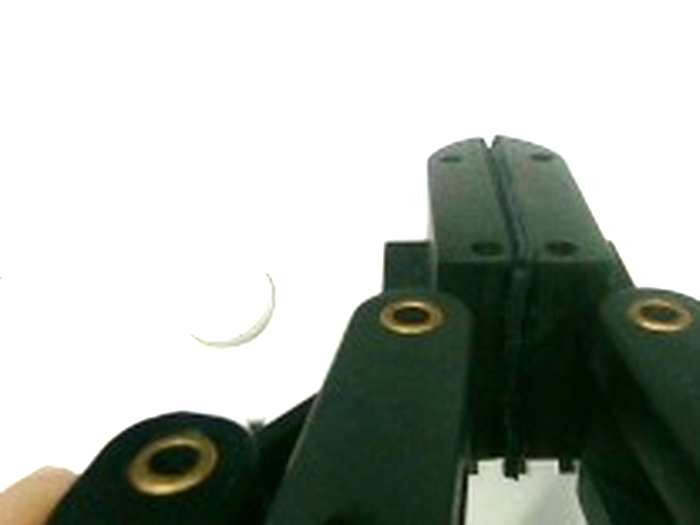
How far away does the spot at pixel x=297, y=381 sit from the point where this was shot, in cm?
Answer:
10.9 centimeters
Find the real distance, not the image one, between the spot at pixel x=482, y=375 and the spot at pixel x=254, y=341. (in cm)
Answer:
4.2 centimeters
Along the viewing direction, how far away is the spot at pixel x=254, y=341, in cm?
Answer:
11.3 centimeters
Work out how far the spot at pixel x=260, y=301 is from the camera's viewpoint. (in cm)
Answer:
11.5 centimeters
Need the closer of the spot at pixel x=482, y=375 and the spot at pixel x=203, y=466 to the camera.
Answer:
the spot at pixel x=203, y=466
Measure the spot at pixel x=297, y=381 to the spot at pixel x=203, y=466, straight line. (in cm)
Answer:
4.6 centimeters
